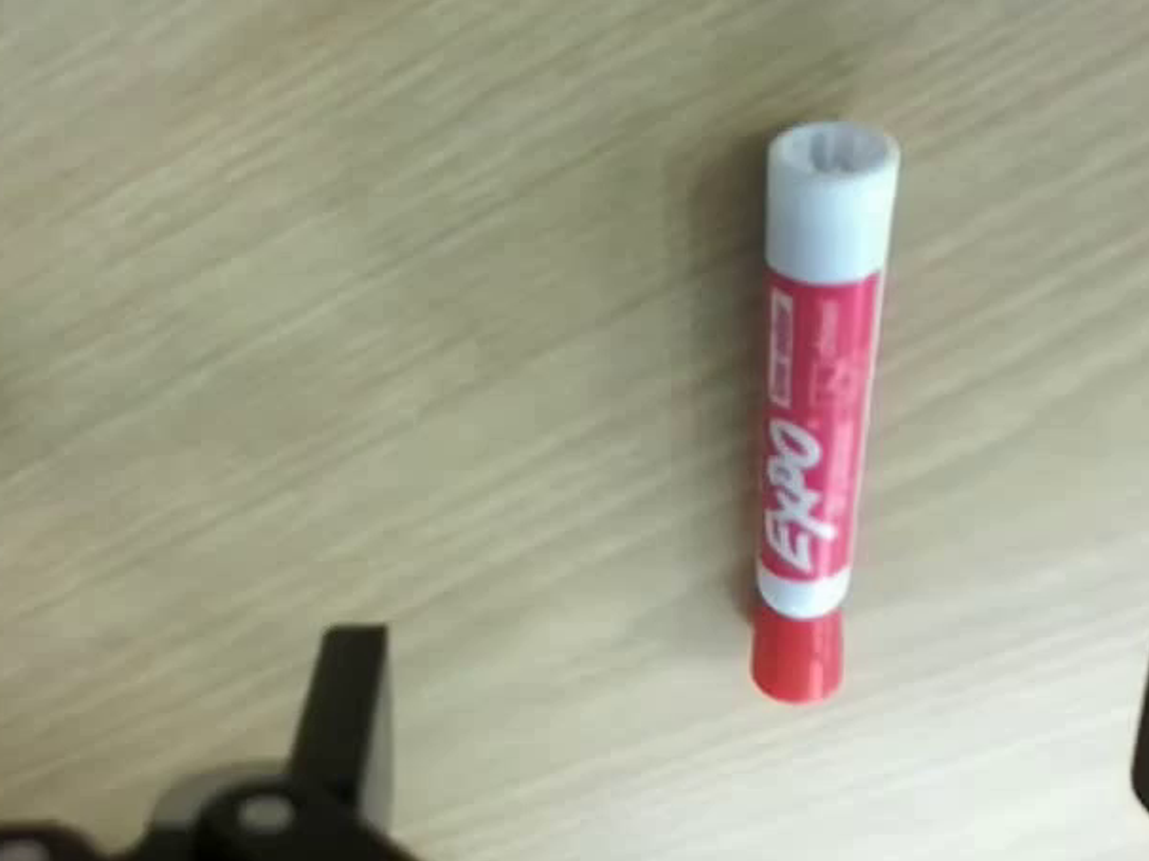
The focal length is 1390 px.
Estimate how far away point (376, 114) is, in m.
0.201
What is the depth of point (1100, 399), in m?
0.247
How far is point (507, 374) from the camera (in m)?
0.234
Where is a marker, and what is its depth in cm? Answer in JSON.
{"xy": [820, 385], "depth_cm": 21.8}
